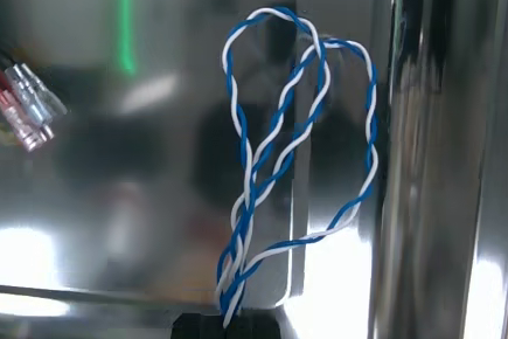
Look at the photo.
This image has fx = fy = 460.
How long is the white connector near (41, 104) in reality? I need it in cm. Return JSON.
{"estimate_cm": 2.3}

